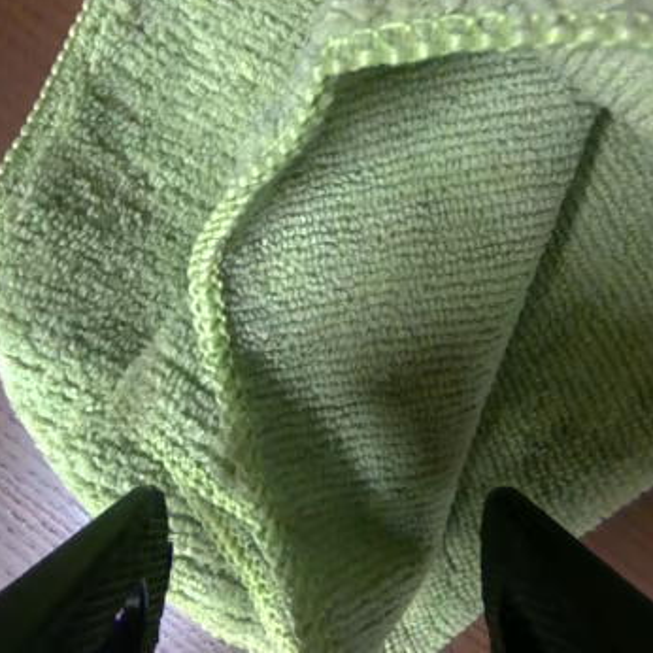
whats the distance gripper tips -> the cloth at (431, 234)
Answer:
Around 0.050 meters, I'd say.
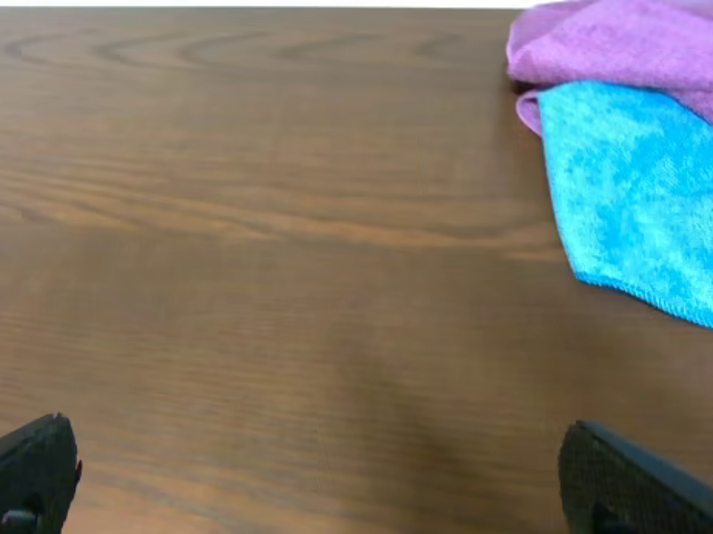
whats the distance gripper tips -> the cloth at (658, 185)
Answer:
Around 0.334 meters, I'd say.
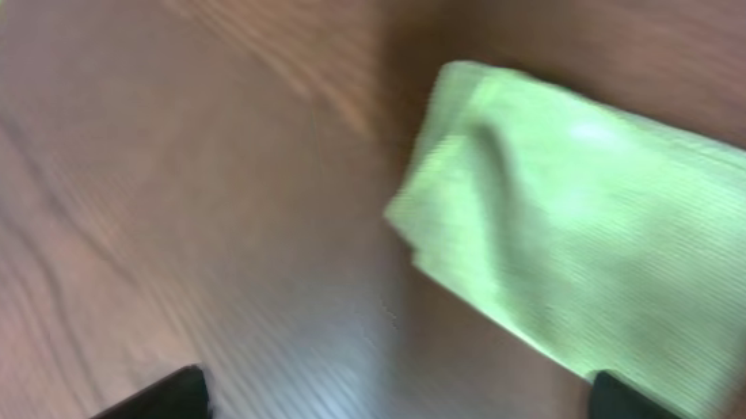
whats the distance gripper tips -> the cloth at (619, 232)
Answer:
Around 0.141 meters, I'd say.
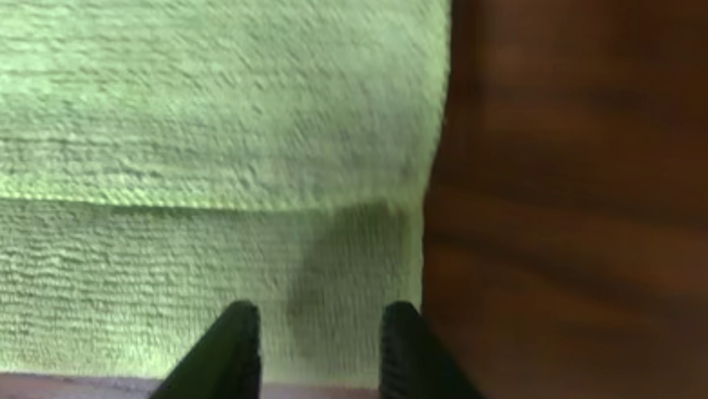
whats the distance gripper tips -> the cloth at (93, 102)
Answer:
Around 0.074 meters, I'd say.
